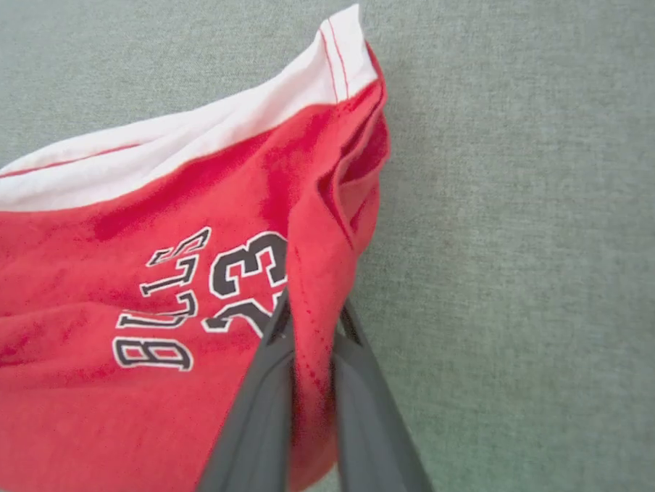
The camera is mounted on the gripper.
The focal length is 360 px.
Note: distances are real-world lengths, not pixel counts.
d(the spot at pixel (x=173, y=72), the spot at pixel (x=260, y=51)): 48 millimetres
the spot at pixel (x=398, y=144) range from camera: 150 millimetres
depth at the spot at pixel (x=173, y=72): 188 millimetres
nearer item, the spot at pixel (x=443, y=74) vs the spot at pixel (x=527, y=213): The spot at pixel (x=527, y=213)
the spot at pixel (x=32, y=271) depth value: 155 millimetres
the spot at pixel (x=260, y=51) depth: 178 millimetres
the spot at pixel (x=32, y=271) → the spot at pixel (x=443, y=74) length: 199 millimetres
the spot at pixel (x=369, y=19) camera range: 177 millimetres
